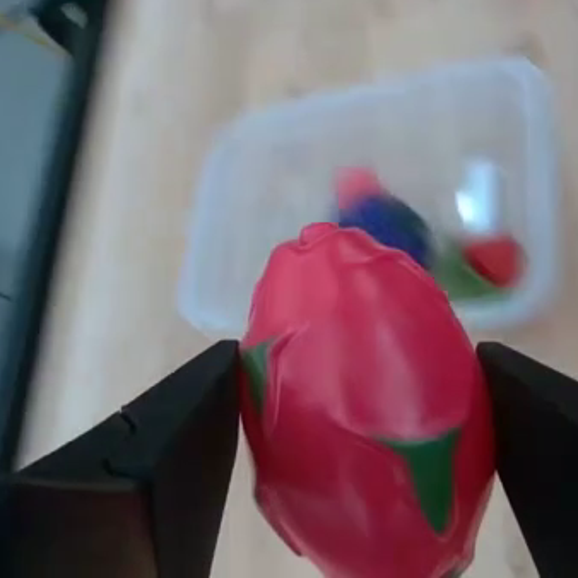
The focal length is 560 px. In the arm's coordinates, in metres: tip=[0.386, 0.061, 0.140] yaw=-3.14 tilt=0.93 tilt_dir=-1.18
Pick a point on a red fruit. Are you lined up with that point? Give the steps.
Red fruit: at (495, 255)
Where the gripper would land if it went straight down: (366, 372)
Gap right in the picture: about 0.015 m
Gap up in the picture: about 0.080 m
Picture right, in the arm's axes = (cos(yaw), sin(yaw)) = (cos(-3.14), sin(-3.14)) = (-1.000, -0.002)
Picture up, in the arm's axes = (-sin(yaw), cos(yaw)) = (0.002, -1.000)
Move = gap right * picture right + gap up * picture up = 0.015 * (-1.000, -0.002) + 0.080 * (0.002, -1.000) = (-0.015, -0.080) m
Target = tip + move = (0.386, 0.061) + (-0.015, -0.080) = (0.371, -0.019) m
Distance to move = sqrt((-0.015)^2 + (-0.080)^2) = 0.081 m
Lined up (within 0.02 m)? 0.081 >= 0.02, so no
